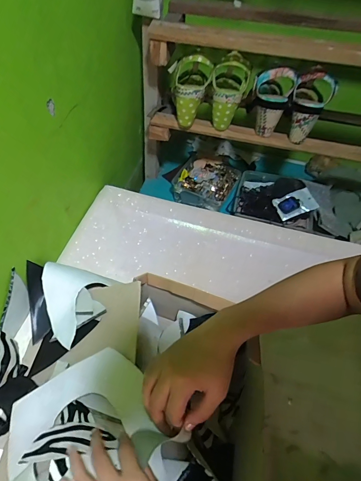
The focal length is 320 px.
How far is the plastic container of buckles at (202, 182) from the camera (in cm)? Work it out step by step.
Opposite edges: (220, 157), (188, 205)
True size across the view ≈ 16.9 cm
Apparent size = √((220 - 188)² + (205 - 157)²) = 58 px
Distance = focal length · true size / apparent size = 320 · 16.9 / 58 = 93.2 cm
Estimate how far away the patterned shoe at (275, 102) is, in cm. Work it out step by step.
Opposite edges: (286, 66), (256, 134)
True size across the view ≈ 16.0 cm
Apparent size = √((286 - 256)² + (134 - 66)²) = 74 px
Distance = focal length · true size / apparent size = 320 · 16.0 / 74 = 69.2 cm
